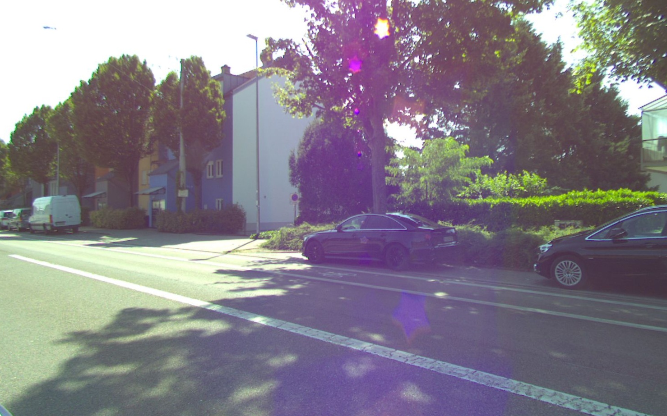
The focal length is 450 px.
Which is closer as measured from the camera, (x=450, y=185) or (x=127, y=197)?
(x=450, y=185)

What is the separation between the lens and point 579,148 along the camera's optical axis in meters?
42.1

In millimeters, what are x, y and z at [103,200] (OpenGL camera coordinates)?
(-20283, 697, -40975)

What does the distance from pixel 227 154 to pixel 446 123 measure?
1807cm

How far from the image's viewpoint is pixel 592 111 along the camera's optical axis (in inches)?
1660

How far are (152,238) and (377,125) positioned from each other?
17266 mm

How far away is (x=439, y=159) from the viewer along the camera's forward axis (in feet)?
67.4

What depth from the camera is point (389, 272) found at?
449 inches

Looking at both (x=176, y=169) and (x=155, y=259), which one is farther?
(x=176, y=169)

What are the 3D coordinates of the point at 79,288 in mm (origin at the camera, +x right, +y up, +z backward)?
(-4924, -1511, -9087)

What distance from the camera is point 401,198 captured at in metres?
19.2

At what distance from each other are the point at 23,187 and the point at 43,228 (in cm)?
3030

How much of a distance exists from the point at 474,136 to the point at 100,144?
26.8 metres

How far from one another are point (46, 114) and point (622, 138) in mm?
59983

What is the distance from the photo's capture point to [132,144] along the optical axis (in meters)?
35.7

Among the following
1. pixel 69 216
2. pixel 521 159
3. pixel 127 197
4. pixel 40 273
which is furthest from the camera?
pixel 127 197

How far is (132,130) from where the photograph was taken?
34.0m

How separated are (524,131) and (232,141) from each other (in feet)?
64.8

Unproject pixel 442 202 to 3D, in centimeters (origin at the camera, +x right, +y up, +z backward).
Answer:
(439, 21, -1791)

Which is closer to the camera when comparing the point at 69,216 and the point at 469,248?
the point at 469,248

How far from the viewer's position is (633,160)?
43.4 meters

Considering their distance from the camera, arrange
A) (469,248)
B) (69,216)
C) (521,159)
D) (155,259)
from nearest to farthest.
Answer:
(469,248)
(155,259)
(521,159)
(69,216)

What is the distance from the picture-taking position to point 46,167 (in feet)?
163
